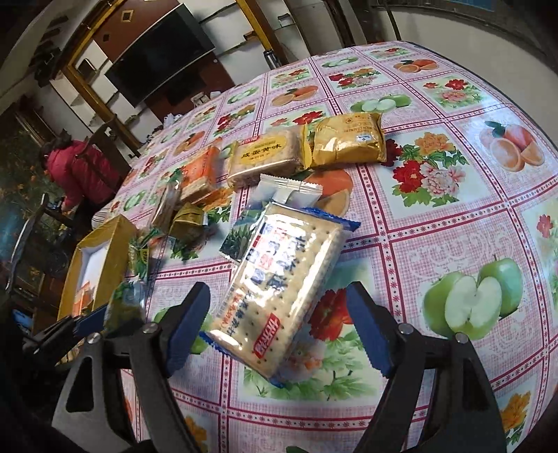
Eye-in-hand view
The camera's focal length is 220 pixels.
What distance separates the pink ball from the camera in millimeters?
no pink ball in view
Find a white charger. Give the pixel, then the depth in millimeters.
not in the image
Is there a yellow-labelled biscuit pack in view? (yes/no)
yes
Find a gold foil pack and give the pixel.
(348, 143)
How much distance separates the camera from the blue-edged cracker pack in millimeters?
about 121 millimeters
